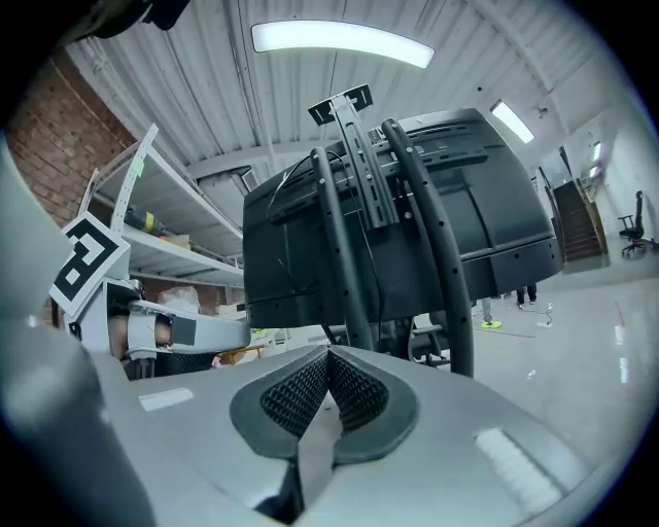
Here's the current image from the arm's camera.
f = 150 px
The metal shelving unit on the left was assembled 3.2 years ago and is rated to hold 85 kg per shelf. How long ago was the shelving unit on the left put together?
It was put together 3.2 years ago.

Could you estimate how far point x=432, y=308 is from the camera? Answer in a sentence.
Its depth is about 31.2 centimeters.

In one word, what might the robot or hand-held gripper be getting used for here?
Grasping

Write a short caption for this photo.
Gripper view of a workshop interior

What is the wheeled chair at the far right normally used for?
It is normally used for sitting on, such as at a desk.

